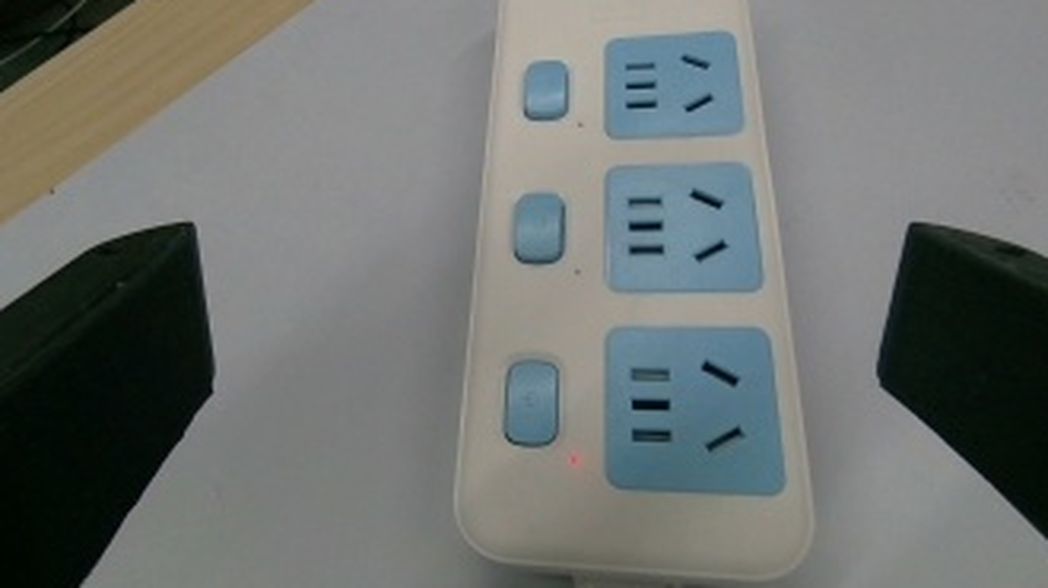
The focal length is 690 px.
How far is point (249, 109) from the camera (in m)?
0.247
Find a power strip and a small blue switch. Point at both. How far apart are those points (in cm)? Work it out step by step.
Power strip: pixel (633, 462), depth: about 14.0 cm
Small blue switch: pixel (531, 382), depth: about 15.2 cm
Offset across the image: about 2.4 cm
Depth offset = 15.2 - 14.0 = 1.2 cm
Distance = sqrt(offset across the image^2 + depth offset^2) = sqrt(2.4^2 + 1.2^2) = 2.7 cm
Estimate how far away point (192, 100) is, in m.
0.255
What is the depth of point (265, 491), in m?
0.180
